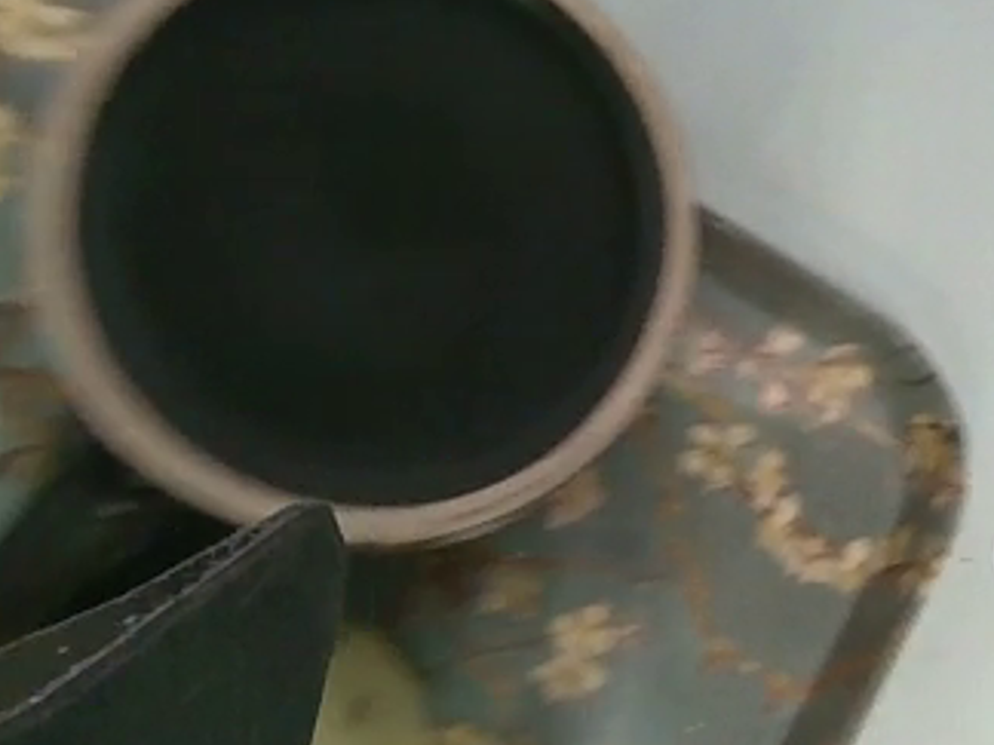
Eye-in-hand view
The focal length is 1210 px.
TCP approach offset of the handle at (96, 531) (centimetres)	2.9
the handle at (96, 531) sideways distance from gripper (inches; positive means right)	-3.9
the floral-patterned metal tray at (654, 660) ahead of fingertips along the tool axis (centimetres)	5.5
